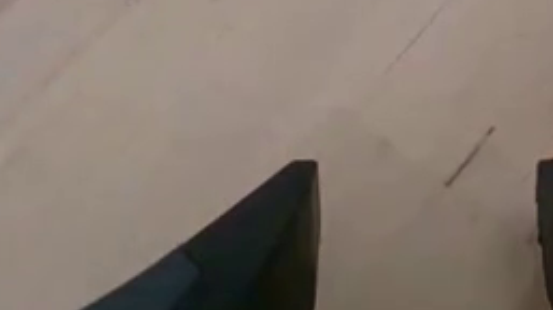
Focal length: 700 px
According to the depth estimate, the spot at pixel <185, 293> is 6.9 cm from the camera.
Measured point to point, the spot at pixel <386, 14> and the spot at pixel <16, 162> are 7.4 cm apart.
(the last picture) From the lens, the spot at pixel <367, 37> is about 13.3 cm away.
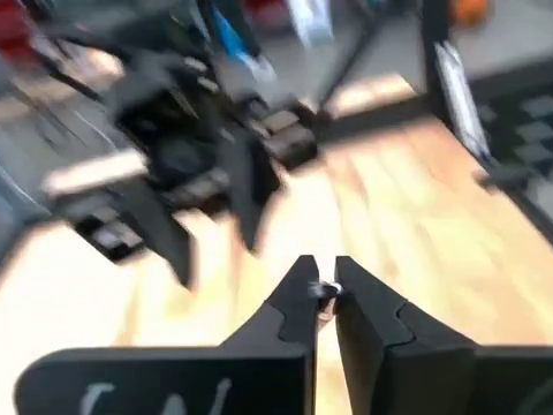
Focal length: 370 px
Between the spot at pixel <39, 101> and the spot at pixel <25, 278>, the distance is 152.4 cm.
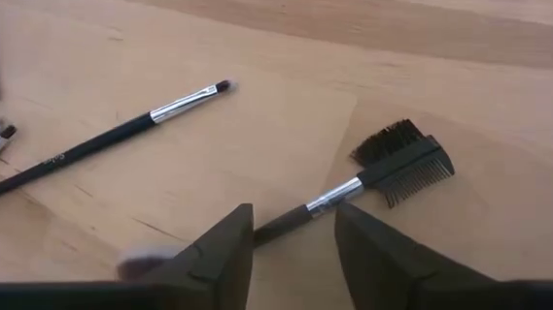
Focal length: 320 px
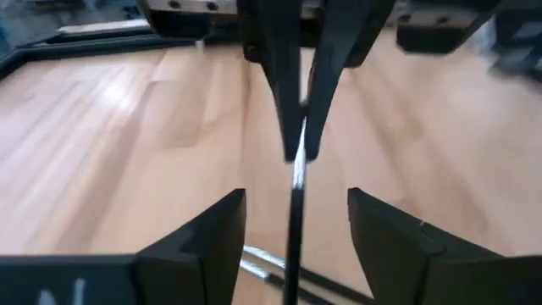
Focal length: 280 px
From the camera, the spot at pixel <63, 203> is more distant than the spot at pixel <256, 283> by 6.1 cm.
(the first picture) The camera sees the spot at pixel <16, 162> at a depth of 13.3 cm.
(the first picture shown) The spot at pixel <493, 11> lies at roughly 13.1 cm from the camera.
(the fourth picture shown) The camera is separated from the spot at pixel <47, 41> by 49.5 cm.
